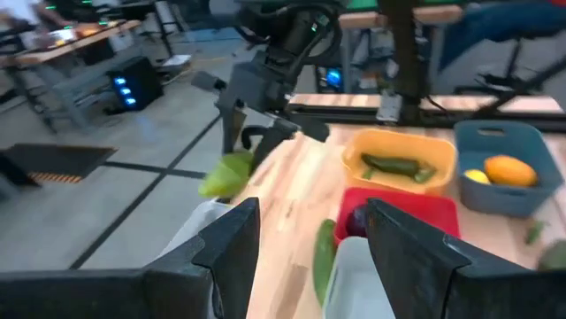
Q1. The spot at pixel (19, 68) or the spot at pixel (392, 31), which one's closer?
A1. the spot at pixel (392, 31)

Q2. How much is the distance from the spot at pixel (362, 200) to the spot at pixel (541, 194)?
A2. about 27.7 centimetres

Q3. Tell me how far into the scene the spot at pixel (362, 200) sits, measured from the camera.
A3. about 53.6 centimetres

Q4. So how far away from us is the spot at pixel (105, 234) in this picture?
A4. about 182.3 centimetres

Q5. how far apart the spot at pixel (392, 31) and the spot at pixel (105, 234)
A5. about 198.7 centimetres

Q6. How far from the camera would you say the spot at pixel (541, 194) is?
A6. about 44.8 centimetres

